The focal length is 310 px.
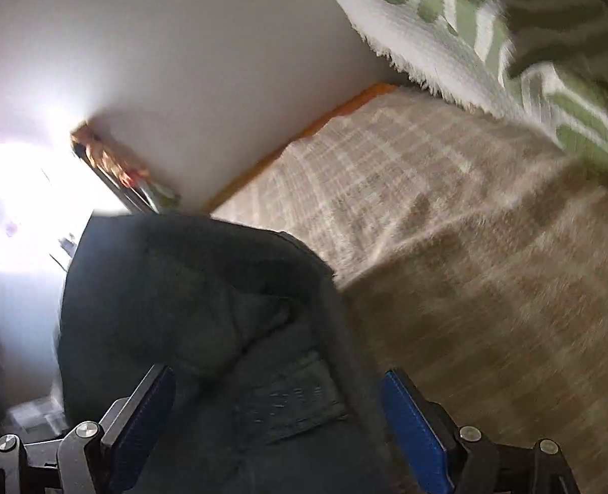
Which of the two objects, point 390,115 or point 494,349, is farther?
point 390,115

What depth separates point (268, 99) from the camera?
543mm

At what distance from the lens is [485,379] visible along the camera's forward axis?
0.440ft

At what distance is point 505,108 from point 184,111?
20.74 inches

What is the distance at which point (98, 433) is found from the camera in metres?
0.054

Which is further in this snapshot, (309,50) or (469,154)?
(309,50)

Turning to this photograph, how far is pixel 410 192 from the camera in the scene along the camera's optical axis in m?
0.257

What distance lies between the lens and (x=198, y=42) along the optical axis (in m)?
0.452

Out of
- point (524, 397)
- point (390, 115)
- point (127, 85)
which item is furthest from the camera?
point (127, 85)

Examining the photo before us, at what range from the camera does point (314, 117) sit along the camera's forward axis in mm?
576

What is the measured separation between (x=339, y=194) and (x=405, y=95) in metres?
0.211

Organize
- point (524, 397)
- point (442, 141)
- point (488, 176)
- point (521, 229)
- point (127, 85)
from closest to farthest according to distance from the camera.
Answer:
point (524, 397), point (521, 229), point (488, 176), point (442, 141), point (127, 85)

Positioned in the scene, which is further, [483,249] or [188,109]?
[188,109]

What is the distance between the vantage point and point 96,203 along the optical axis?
22.63 inches

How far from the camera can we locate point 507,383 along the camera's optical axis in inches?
4.91

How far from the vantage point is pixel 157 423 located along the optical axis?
0.080 m

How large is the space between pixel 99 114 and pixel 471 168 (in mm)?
626

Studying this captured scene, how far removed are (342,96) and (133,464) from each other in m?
0.622

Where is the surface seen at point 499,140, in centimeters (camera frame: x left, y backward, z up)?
(-17.5, -22.5, 9.7)

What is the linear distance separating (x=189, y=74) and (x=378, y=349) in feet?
1.812

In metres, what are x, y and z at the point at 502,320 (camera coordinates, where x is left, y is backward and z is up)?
(-0.114, -0.146, -0.038)

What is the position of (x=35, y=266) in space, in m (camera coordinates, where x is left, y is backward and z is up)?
(0.675, -0.569, -0.031)

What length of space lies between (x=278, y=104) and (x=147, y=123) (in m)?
0.257
